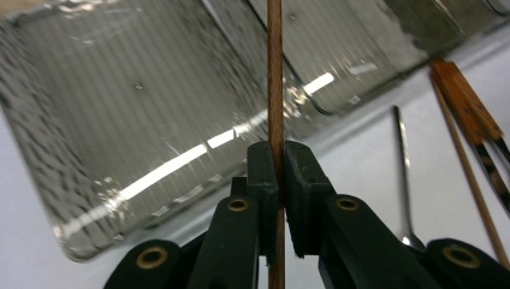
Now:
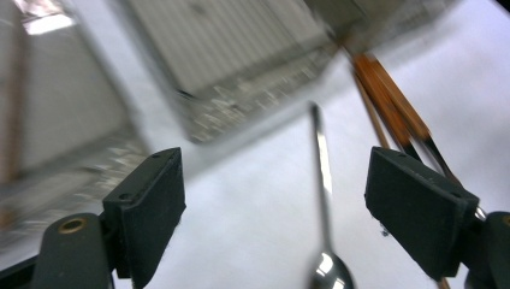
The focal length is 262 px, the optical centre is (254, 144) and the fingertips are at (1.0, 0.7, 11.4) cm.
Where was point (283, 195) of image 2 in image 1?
[371, 186]
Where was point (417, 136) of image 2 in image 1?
[490, 138]
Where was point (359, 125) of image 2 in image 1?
[434, 125]
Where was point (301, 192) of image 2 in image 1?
[385, 184]
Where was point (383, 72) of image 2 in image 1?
[460, 77]
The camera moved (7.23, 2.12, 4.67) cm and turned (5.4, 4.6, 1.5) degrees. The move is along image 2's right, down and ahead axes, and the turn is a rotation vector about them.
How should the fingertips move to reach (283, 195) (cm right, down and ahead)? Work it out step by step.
Match in image 1: (371, 186)
Lens distortion: small
With the camera's turn undone = (371, 186) rotated by (-5.4, -4.6, -1.5) degrees = (350, 207)
Disparity in x = 350 - 283 = 67 px
Pixels from centre = 350 - 254 = 96 px
Depth = (focal length * move right - pixels from centre * move ahead) / disparity = (262 * 7.23 - 96 * 4.67) / 67 = (1894.26 - 448.32) / 67 = 1445.94 / 67 = 21.6 cm
Right of the camera = (x - centre x) * depth / focal length = (283 - 254) * 21.6 / 262 = 2.4 cm
Down from the camera = (y - centre y) * depth / focal length = (195 - 144) * 21.6 / 262 = 4.2 cm
From the fingertips = (right, down, depth) - fingertips = (2.4, 4.2, 21.6) - (1.0, 0.7, 11.4) = (1.4, 3.5, 10.2) cm
If I closed now, would that point be between the fingertips? no
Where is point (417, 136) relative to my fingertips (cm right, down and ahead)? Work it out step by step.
Match in image 1: (490, 138)
Lens distortion: small
With the camera's turn undone = (490, 138) rotated by (-5.4, -4.6, -1.5) degrees = (455, 157)
Disparity in x = 455 - 417 = 38 px
Pixels from centre = 455 - 254 = 201 px
Depth = (focal length * move right - pixels from centre * move ahead) / disparity = (262 * 7.23 - 201 * 4.67) / 38 = (1894.26 - 938.67) / 38 = 955.59 / 38 = 25.1 cm
Right of the camera ~ 15.8 cm
Down from the camera ~ -0.8 cm
From the fingertips = (right, down, depth) - fingertips = (15.8, -0.8, 25.1) - (1.0, 0.7, 11.4) = (14.8, -1.5, 13.7) cm
If I closed now, would that point be between the fingertips? no
